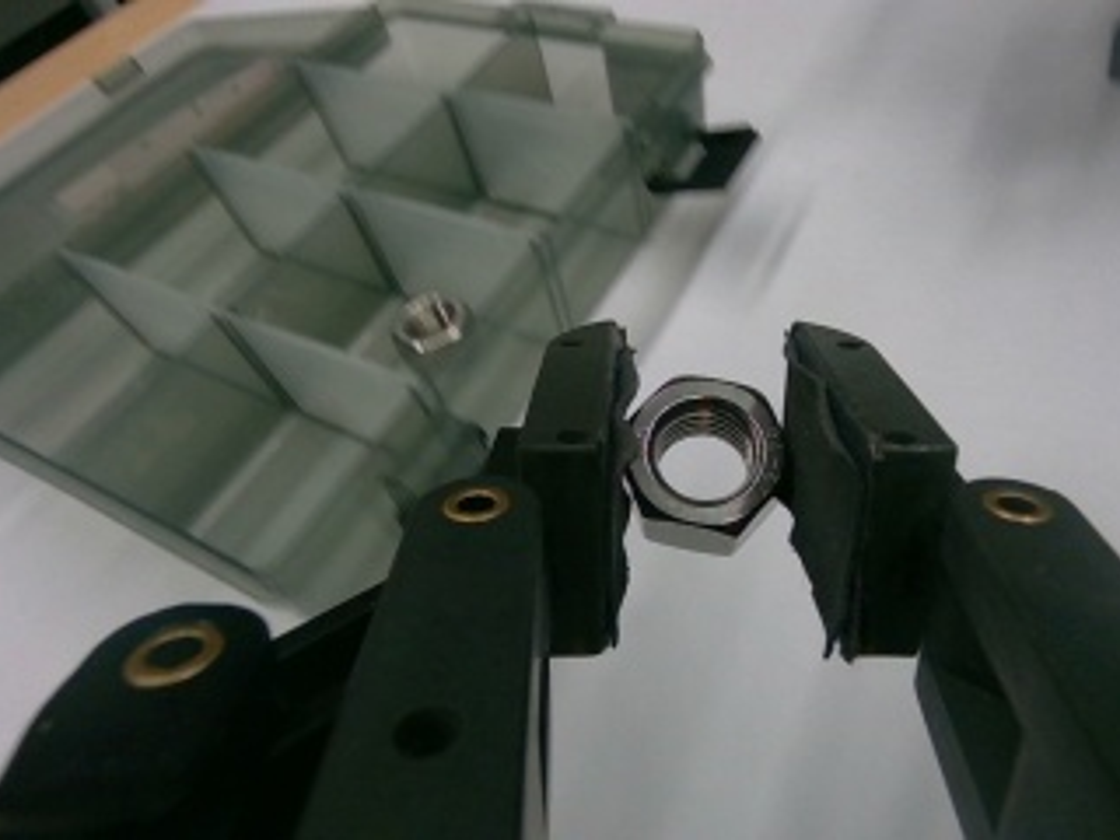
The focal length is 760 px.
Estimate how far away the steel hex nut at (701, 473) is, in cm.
9.8
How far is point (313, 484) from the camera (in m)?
0.200
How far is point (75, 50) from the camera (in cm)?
42.1
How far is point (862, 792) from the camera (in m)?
0.143
